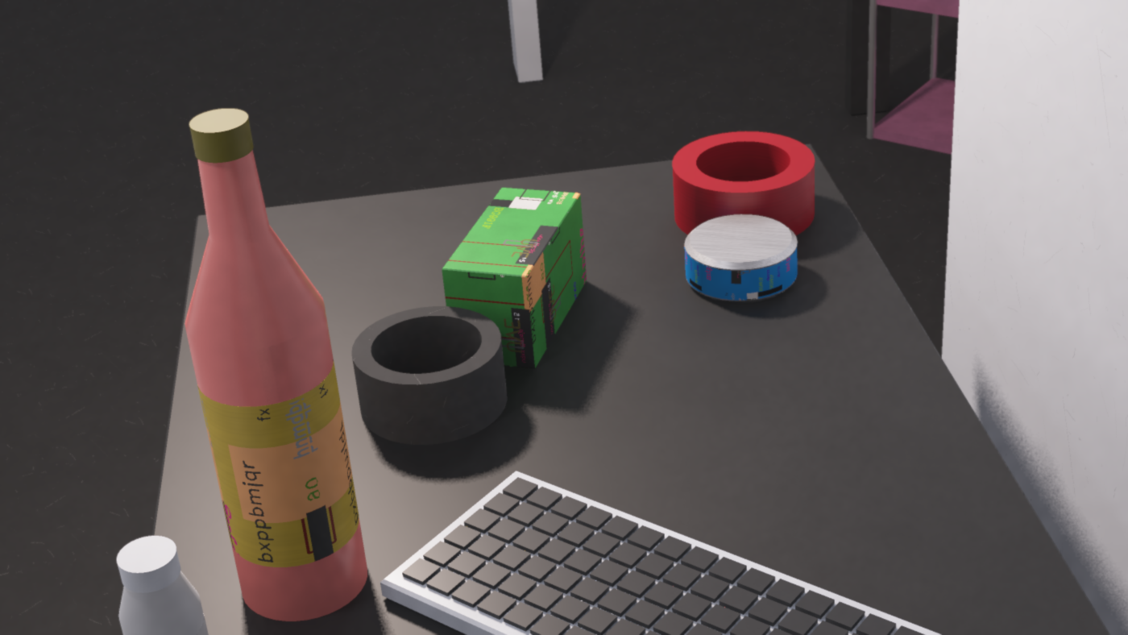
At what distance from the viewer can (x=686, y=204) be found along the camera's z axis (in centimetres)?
136.0

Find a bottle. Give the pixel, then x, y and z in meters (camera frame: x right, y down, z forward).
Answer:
[269, 395], at (-0.158, 0.042, 0.915)

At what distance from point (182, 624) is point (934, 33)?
8.026ft

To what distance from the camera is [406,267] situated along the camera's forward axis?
1.360 metres

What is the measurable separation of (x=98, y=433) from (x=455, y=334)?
1254 mm

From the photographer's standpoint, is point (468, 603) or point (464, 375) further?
point (464, 375)

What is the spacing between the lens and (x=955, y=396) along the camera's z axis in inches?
45.16

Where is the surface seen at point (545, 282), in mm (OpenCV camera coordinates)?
(-14, -25, 1217)

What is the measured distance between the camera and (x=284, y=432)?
0.929 meters

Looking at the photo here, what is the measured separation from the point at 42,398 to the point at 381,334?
1.367m

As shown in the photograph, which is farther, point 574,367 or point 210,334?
point 574,367

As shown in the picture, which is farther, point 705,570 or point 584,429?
point 584,429

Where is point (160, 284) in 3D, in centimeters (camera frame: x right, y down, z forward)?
(-63.1, -5.1, 266.6)

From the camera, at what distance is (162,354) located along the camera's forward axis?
2482 millimetres

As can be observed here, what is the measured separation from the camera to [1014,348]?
4.715 ft

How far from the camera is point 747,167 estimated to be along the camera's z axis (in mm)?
1418

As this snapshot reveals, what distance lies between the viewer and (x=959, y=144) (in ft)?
4.981

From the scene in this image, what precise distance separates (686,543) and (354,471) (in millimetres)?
243
